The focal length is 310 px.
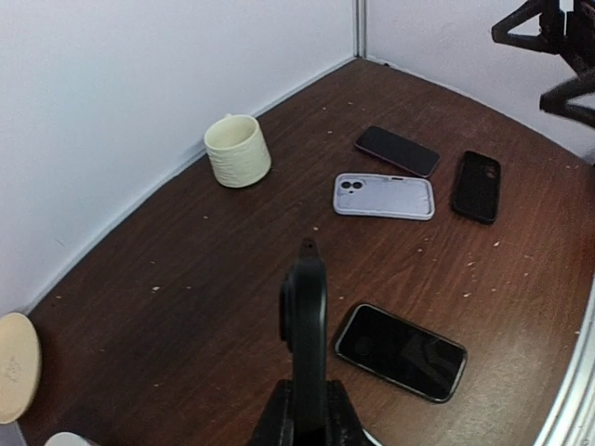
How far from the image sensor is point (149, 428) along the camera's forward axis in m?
0.30

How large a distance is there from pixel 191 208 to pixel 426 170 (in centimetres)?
39.9

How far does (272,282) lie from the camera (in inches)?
16.12

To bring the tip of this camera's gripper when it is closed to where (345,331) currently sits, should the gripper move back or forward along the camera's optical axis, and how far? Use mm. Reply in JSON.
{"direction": "forward", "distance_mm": 259}

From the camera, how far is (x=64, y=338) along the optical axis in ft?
1.25

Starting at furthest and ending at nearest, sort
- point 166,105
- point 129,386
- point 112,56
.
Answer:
point 166,105, point 112,56, point 129,386

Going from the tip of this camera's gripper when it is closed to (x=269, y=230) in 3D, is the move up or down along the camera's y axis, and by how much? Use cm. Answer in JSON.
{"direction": "up", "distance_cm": 5.6}

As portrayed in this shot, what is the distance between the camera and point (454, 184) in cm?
47.5

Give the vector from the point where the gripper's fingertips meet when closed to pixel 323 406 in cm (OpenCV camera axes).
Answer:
(0.3, -1.1, -2.5)

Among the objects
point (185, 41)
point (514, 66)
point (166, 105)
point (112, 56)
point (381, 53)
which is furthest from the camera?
point (381, 53)

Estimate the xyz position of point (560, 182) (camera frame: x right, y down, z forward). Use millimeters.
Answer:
(487, -97, 458)

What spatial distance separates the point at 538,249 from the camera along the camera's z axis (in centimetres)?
38.9

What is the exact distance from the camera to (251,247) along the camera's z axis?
445 mm

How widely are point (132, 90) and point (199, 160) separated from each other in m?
0.19

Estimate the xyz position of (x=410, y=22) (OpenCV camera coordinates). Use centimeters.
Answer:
(26.5, -53.4, 64.2)

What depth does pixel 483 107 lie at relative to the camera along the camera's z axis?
60.1 centimetres

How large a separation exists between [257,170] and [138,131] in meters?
0.23

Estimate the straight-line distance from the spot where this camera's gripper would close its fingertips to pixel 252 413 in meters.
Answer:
0.28

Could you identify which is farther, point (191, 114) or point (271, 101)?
point (271, 101)

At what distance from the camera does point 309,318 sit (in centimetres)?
6.7

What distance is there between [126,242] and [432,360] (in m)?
0.50

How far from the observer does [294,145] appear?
563 millimetres

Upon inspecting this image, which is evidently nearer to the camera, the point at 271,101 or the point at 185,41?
the point at 185,41

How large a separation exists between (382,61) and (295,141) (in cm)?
45.8

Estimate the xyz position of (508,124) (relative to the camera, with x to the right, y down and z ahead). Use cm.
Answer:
(44.3, -23.7, 56.1)

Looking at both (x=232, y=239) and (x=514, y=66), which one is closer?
(x=232, y=239)

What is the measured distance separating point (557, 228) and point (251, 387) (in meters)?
0.52
